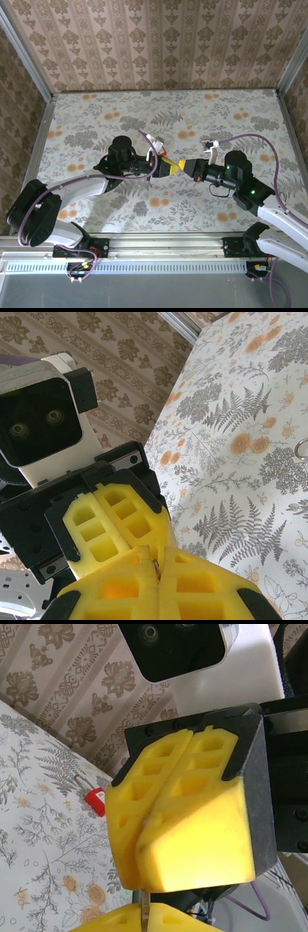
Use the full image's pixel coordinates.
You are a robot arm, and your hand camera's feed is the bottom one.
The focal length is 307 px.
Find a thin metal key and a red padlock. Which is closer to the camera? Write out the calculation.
Thin metal key: at (143, 911), depth ≈ 8.5 cm
Red padlock: at (96, 801), depth ≈ 51.7 cm
Compare the depths: 8.5 < 51.7
Answer: thin metal key
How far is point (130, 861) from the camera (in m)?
0.09
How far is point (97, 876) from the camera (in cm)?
41.9
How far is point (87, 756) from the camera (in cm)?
68.4
